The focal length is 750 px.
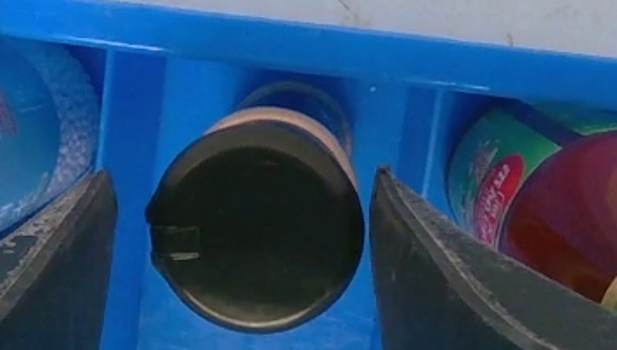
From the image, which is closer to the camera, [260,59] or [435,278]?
[435,278]

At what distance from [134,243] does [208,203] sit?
114mm

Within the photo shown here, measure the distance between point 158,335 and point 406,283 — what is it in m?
0.162

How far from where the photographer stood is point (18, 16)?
0.158 meters

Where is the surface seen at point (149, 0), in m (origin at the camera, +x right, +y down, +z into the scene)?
(-0.053, -0.058, 0.241)

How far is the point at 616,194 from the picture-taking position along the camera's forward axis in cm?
13.2

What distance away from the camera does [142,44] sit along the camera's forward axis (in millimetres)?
159

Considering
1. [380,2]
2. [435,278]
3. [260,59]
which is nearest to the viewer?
[435,278]

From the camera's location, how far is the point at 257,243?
14.0 centimetres

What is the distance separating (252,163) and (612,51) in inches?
5.92

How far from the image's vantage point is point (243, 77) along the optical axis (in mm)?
239

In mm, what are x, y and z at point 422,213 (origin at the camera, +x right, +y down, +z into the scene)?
(18, 6, 121)

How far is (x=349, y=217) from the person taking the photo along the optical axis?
14.0cm

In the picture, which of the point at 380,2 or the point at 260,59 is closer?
the point at 260,59

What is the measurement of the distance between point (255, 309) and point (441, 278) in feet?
0.173

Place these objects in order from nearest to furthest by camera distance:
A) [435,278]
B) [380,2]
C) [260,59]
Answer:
[435,278]
[260,59]
[380,2]

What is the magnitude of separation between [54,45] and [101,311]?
0.122 m

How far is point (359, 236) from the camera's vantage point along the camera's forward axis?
0.142 meters

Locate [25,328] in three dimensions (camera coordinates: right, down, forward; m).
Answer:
(-0.034, 0.018, 0.089)

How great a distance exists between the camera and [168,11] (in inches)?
6.18

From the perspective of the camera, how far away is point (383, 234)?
0.137 meters

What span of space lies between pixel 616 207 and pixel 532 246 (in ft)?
0.068

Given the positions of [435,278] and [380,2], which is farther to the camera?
[380,2]
